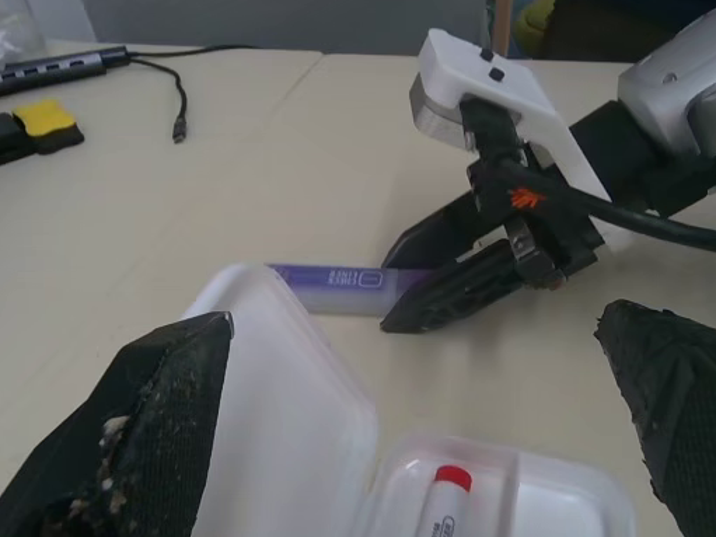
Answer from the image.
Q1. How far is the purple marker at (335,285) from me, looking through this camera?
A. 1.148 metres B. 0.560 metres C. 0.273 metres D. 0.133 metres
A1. C. 0.273 metres

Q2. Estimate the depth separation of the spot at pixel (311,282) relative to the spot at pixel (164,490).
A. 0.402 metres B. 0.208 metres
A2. B. 0.208 metres

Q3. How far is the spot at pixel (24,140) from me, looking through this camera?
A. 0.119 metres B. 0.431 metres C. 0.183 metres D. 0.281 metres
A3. B. 0.431 metres

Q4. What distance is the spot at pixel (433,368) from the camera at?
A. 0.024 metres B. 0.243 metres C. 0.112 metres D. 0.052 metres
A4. B. 0.243 metres

